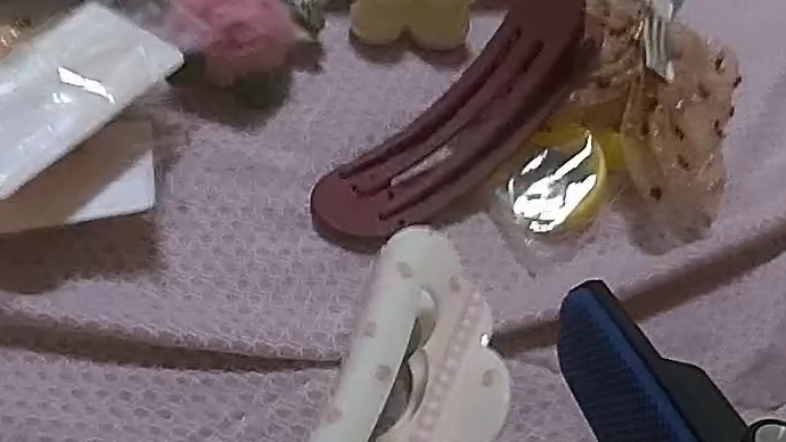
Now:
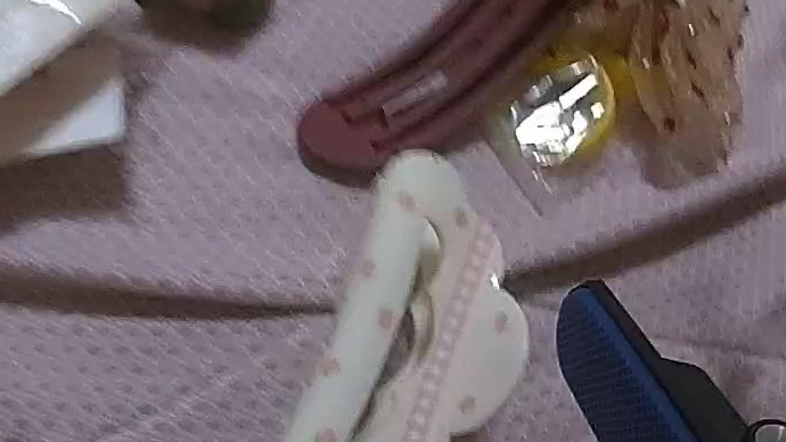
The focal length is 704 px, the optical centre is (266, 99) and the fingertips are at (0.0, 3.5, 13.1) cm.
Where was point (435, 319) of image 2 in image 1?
[429, 374]
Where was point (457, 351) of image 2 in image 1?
[447, 402]
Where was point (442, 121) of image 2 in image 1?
[444, 193]
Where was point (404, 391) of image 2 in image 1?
[399, 437]
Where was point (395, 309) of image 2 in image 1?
[392, 365]
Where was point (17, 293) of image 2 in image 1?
[56, 343]
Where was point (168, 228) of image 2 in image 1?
[193, 289]
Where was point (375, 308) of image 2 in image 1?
[374, 364]
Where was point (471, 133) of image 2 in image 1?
[471, 205]
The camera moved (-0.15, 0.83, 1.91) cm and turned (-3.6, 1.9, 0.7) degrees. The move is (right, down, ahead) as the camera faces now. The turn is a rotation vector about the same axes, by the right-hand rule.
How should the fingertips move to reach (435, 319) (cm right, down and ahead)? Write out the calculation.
Same point in image 1: (429, 374)
Lens distortion: too large to triangulate
Depth ~ 13.5 cm
Right of the camera ~ 3.4 cm
Down from the camera ~ 4.5 cm
From the fingertips = (right, down, depth) - fingertips = (3.4, 4.5, 13.5) - (0.0, 3.5, 13.1) = (3.4, 1.0, 0.4) cm
Between the fingers? maybe
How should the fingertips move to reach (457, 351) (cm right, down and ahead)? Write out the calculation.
Same point in image 1: (447, 402)
Lens distortion: too large to triangulate
Depth ~ 13.1 cm
Right of the camera ~ 3.8 cm
Down from the camera ~ 5.0 cm
From the fingertips = (right, down, depth) - fingertips = (3.8, 5.0, 13.1) - (0.0, 3.5, 13.1) = (3.8, 1.5, 0.0) cm
Between the fingers? maybe
